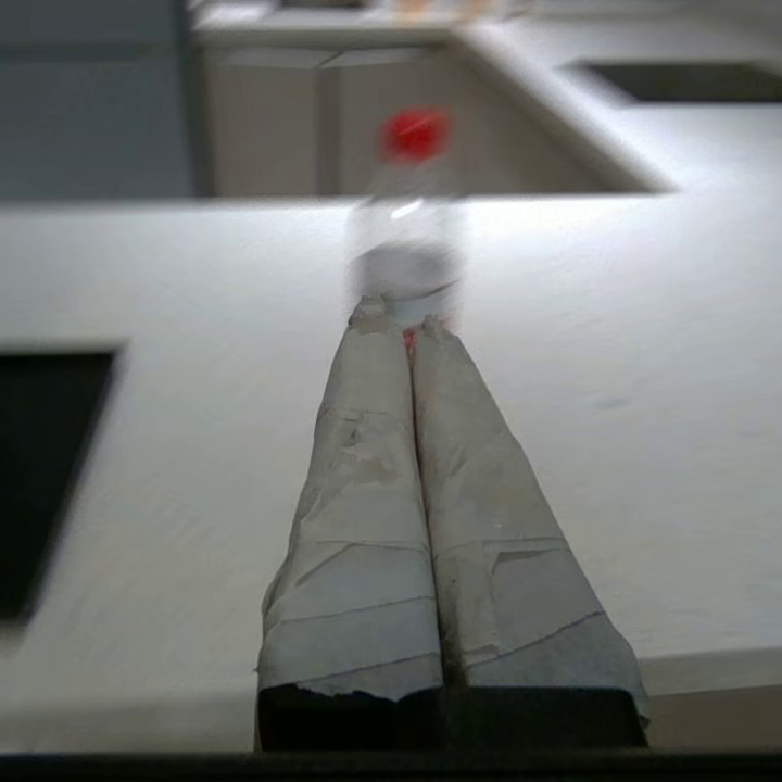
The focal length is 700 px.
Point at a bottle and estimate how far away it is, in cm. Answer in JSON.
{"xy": [403, 221], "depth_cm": 38.9}
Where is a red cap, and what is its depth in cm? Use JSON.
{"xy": [413, 131], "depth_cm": 37.6}
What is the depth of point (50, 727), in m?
0.333
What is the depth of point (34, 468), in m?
0.442
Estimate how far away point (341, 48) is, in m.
1.664
